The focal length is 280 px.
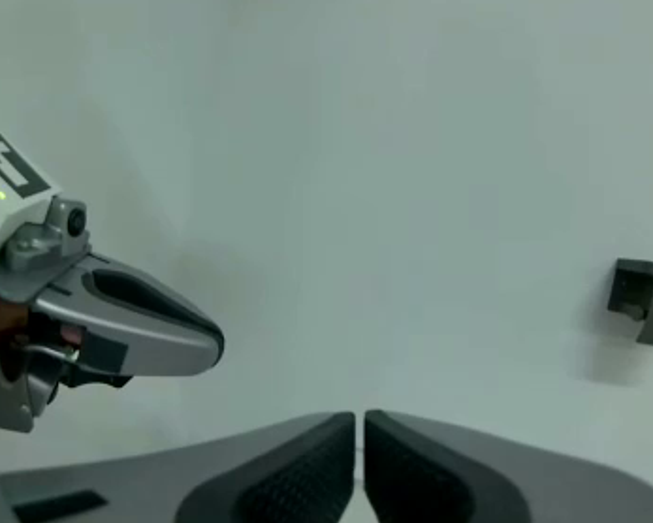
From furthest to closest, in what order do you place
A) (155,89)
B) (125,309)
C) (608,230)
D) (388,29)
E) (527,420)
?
(155,89) > (388,29) > (527,420) > (608,230) > (125,309)

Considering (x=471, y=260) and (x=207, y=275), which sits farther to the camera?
(x=207, y=275)

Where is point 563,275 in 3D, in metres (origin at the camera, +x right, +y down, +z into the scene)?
(0.431, 0.023, 0.415)

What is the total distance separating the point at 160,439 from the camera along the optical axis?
0.78m

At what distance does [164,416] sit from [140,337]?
94.2 cm

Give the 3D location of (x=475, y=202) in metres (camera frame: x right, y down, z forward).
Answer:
(0.276, -0.113, 0.482)

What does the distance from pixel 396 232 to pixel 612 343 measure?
487 mm

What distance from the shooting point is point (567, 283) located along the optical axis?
0.41m

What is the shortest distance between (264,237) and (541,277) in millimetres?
602

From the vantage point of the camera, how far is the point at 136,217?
661 mm

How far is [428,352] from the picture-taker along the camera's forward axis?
1.734ft

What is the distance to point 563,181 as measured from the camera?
409 mm

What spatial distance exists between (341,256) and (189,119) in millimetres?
602

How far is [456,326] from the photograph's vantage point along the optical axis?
0.51 metres

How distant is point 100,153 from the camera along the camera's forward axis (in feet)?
1.79

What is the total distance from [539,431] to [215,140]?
1063 millimetres

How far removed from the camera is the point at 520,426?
44.8 cm

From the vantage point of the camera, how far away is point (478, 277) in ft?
1.59

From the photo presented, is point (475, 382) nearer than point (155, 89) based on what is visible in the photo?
Yes

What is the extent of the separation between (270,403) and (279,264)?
374 mm

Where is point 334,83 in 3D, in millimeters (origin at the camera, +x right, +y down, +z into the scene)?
(11, -409, 592)

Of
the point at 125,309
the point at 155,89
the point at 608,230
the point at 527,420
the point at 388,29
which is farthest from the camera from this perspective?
the point at 155,89
